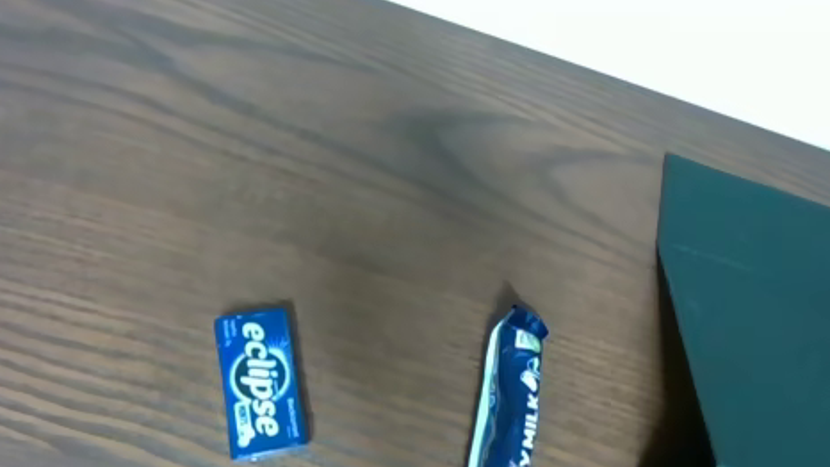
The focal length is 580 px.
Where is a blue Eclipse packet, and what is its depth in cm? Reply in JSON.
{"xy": [260, 382], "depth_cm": 30.7}
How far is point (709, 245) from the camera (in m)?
0.421
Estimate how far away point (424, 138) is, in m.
0.399
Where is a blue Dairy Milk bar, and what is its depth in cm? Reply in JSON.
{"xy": [506, 437], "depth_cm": 32.5}
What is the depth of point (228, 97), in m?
0.376
